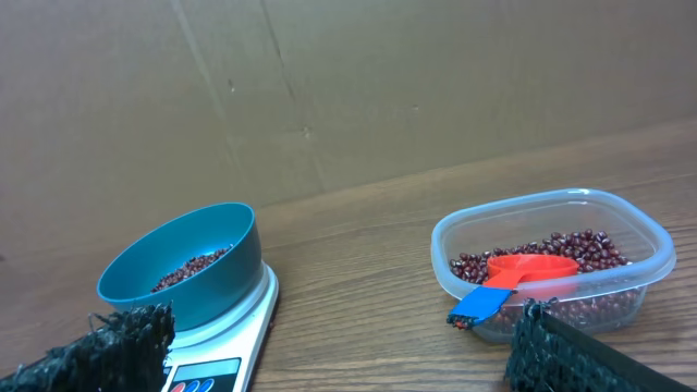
Say the move that gets the fingers lined up with the scale located at (216, 348). Measure in centimetres. Number only. Positive means right and down. (-12.4, +20.2)
For alignment with the orange-red scoop located at (518, 272), what lateral step should the arm take? Measure in centimetres. Number only. Use signs: + is right. +12.4
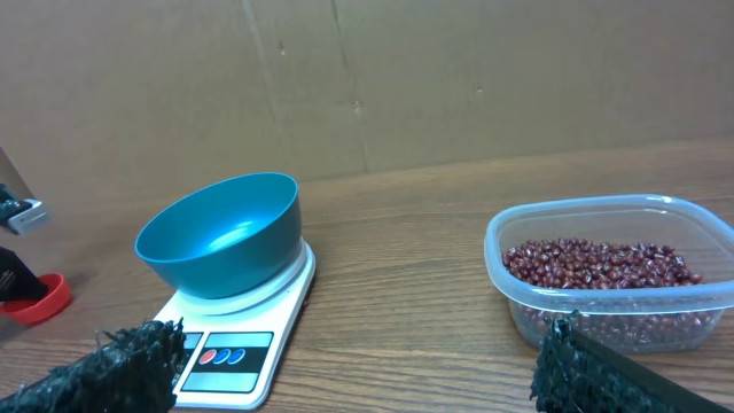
For alignment with the blue bowl located at (233, 251), what lateral step should the arm take? Measure in centimetres. Number only. Positive means right. -11.2
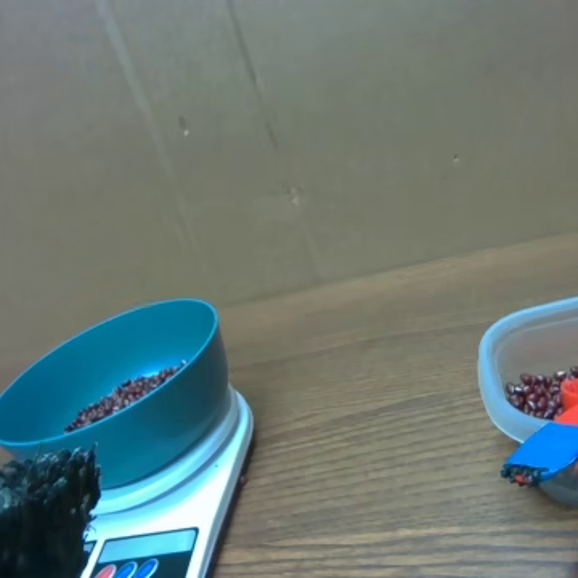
For alignment with the bowl located at (166, 334), what lateral step should the arm take? Measure in centimetres. Number only. Use signs: + is right. -16.2
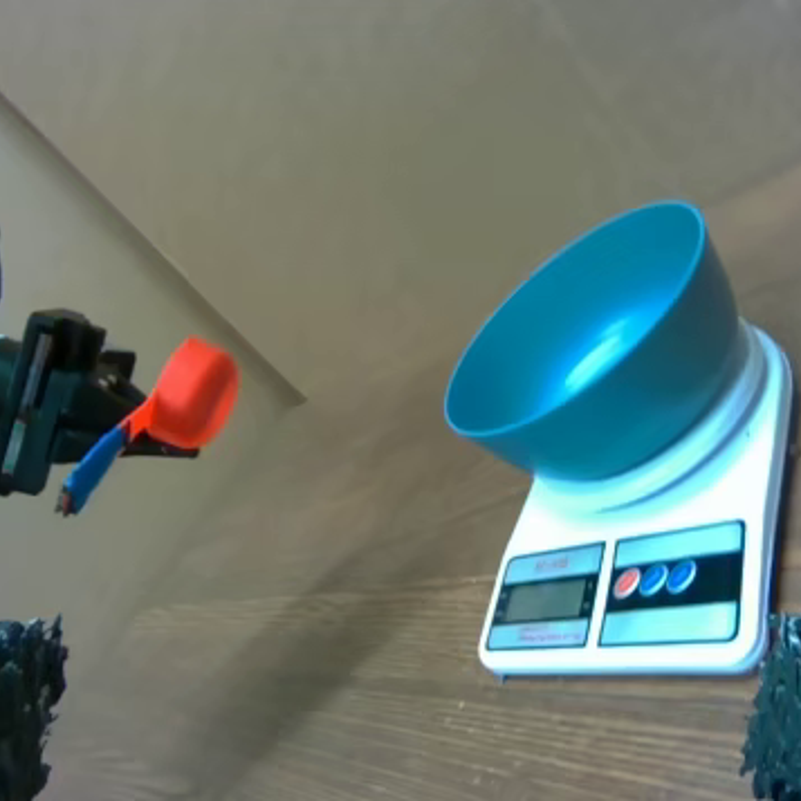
For alignment with the blue bowl located at (548, 353), what lateral step should the arm take? Measure in centimetres. Number only. Use signs: + is right. +8.0
